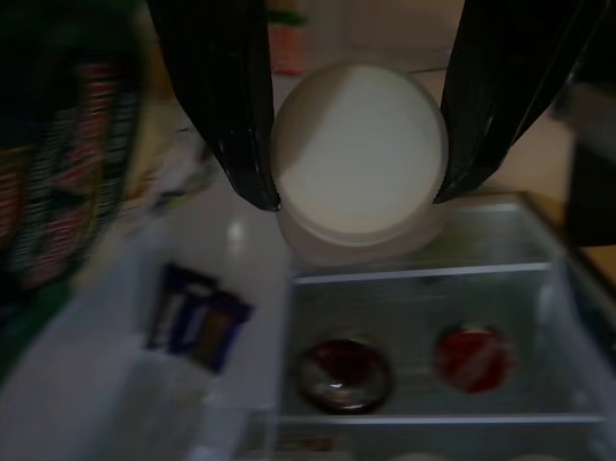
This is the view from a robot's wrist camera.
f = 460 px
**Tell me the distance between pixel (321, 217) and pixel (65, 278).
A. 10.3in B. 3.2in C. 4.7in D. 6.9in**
D.

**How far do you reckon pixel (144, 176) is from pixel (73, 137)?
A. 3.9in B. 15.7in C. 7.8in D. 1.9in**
D.

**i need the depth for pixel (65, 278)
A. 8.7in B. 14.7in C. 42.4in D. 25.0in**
A.

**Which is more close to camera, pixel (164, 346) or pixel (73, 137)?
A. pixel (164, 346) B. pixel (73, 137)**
B.

